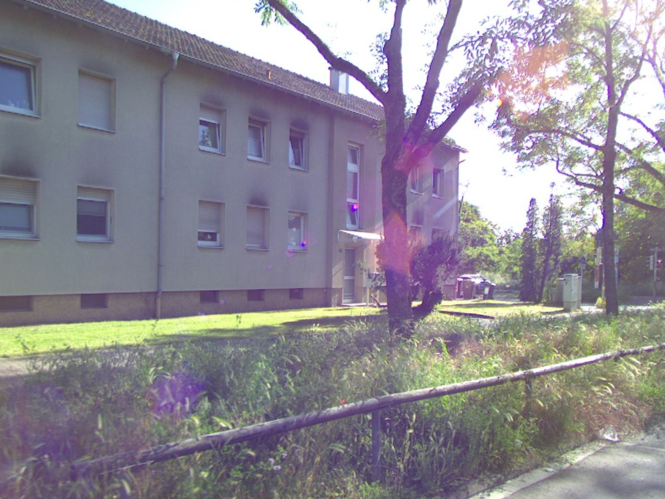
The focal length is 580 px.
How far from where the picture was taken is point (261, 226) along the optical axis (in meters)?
19.0

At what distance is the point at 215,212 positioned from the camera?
57.1ft

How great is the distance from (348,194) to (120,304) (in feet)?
33.7

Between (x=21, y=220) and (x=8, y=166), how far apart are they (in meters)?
1.27

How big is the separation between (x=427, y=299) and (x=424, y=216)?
359 inches

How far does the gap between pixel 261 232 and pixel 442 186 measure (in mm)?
12621

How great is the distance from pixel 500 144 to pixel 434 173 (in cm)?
773

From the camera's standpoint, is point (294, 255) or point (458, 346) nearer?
point (458, 346)

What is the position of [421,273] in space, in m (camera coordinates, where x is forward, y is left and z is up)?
(19.69, -2.88, -0.78)

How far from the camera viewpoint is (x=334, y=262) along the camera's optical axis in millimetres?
21352

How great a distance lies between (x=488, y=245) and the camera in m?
65.1

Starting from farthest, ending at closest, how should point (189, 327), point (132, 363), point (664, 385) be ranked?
point (189, 327) > point (664, 385) > point (132, 363)

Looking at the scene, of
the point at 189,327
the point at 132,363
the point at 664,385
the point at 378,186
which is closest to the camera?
the point at 132,363

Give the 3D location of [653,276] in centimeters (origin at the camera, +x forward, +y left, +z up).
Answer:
(5297, -2642, -227)

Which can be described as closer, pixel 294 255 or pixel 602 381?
pixel 602 381

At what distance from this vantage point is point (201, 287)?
656 inches

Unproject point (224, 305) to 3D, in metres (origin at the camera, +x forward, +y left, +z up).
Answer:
(17.41, 3.33, -1.66)

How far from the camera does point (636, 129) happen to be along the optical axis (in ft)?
82.1

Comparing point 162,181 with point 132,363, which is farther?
point 162,181

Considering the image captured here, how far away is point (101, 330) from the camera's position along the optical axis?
11136mm

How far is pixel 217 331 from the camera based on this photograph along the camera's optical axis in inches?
468

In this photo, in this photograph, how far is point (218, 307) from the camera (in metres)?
17.2

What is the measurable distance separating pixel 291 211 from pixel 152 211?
6.01 meters
